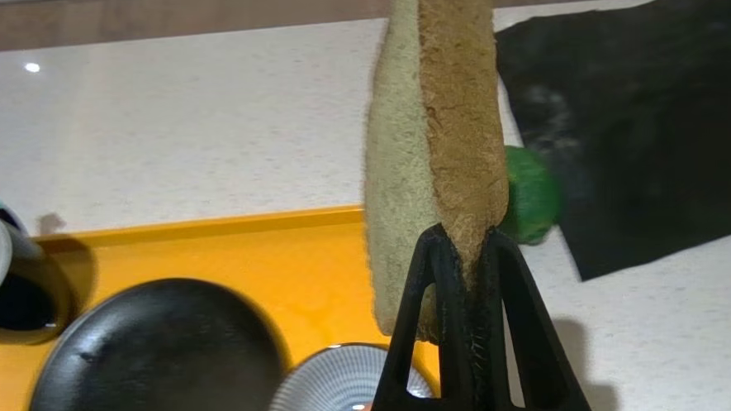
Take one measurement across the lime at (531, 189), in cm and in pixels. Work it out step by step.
True size ~ 7.7 cm
Edges: (528, 244), (534, 151)
Apparent size = sqrt((534 - 528)**2 + (244 - 151)**2) = 93 px
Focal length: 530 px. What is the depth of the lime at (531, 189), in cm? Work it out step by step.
Distance from the camera = focal length * true size / apparent size = 530 * 7.7 / 93 = 43.9 cm
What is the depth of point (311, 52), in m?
0.566
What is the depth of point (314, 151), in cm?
51.8
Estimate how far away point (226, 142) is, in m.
0.526
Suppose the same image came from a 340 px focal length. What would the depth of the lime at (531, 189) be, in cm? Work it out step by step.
Distance from the camera = focal length * true size / apparent size = 340 * 7.7 / 93 = 28.2 cm
